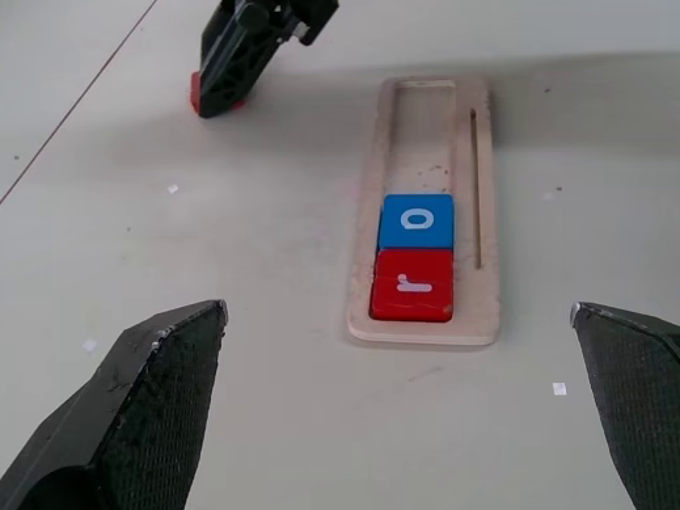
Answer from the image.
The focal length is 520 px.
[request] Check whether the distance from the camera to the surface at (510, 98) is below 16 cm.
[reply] No
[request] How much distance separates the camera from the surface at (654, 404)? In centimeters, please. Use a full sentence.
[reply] From where the picture was taken, the surface at (654, 404) is about 7.3 cm away.
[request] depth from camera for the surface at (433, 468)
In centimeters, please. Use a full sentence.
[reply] The surface at (433, 468) sits 16.4 cm from the camera.
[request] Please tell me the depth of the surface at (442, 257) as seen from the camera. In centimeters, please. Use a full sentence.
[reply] From where the picture was taken, the surface at (442, 257) is about 20.9 cm away.
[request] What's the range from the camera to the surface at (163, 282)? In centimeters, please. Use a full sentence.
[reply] The distance between the lens and the surface at (163, 282) is 22.8 cm.
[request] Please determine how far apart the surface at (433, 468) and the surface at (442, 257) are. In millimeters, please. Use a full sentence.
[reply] The distance of the surface at (433, 468) from the surface at (442, 257) is about 83 mm.
